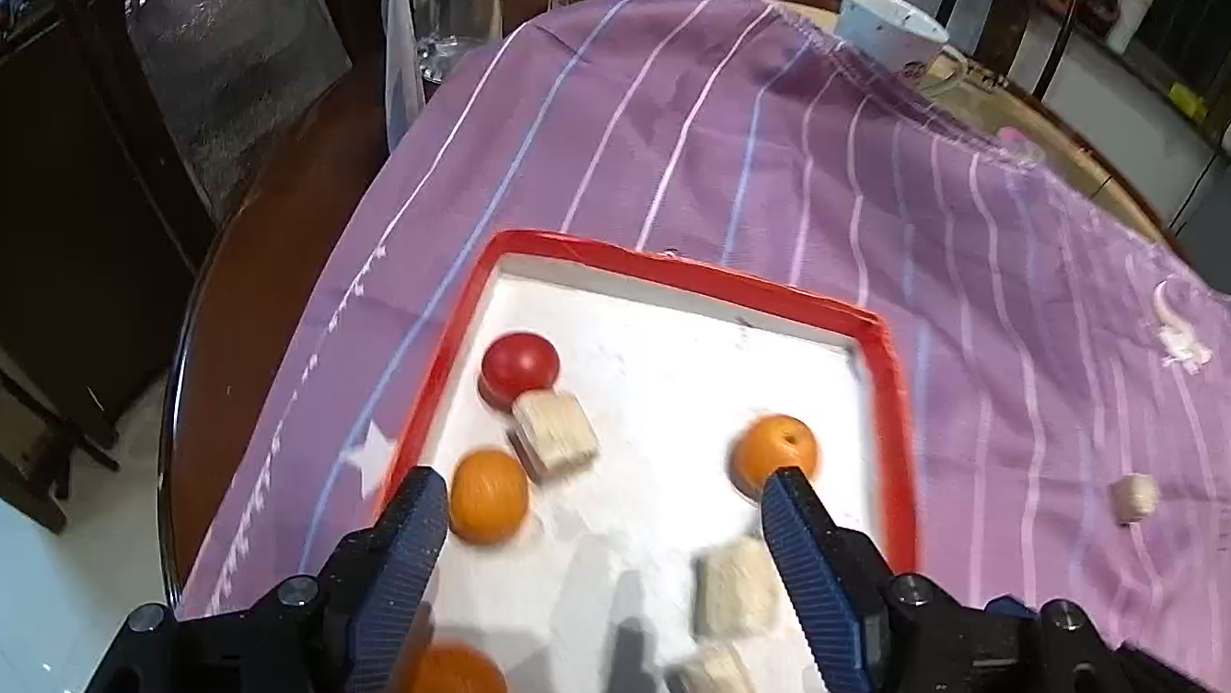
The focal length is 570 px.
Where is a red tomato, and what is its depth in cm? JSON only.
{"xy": [518, 365], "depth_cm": 22.5}
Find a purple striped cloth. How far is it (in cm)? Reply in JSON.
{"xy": [702, 128], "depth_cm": 34.5}
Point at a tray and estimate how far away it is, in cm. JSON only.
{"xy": [672, 348], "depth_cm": 26.9}
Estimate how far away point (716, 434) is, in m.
0.25
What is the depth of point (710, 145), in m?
0.34
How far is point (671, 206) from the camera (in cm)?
30.6
